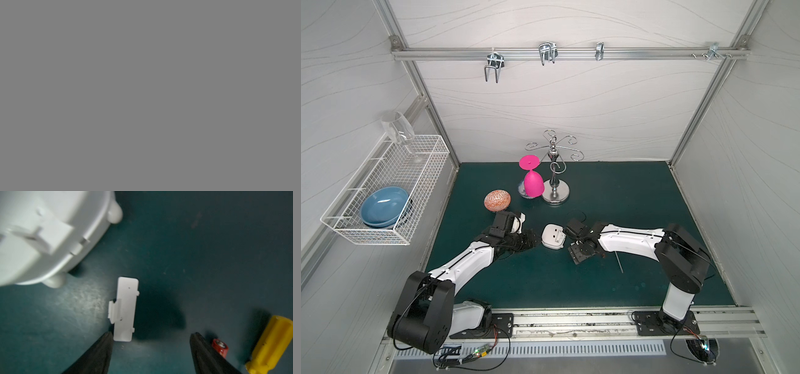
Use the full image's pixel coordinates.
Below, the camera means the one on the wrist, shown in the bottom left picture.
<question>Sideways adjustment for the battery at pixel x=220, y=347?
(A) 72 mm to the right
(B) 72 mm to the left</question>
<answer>A</answer>
